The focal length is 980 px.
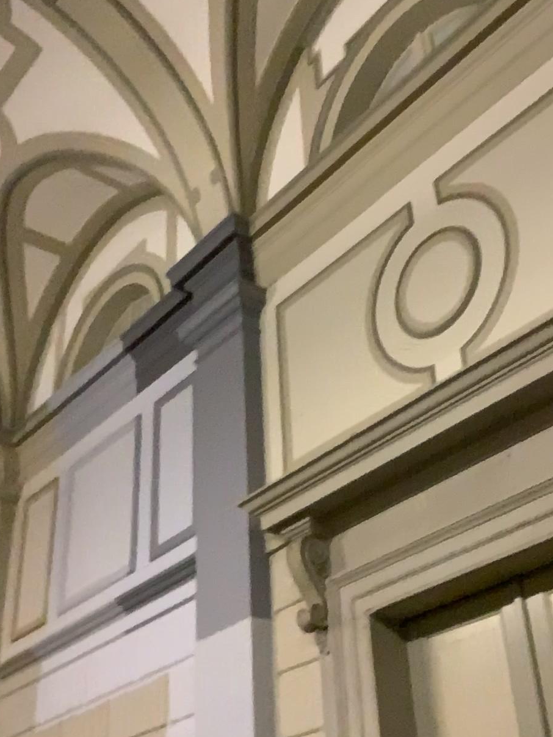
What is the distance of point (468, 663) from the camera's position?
14.7 feet

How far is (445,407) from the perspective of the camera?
171 inches

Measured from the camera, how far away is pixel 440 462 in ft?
15.0

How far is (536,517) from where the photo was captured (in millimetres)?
4092

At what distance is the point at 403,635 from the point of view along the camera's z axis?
4.84 metres

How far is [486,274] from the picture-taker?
4.80 metres

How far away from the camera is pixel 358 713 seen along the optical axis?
458 centimetres

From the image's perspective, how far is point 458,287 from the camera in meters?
4.95
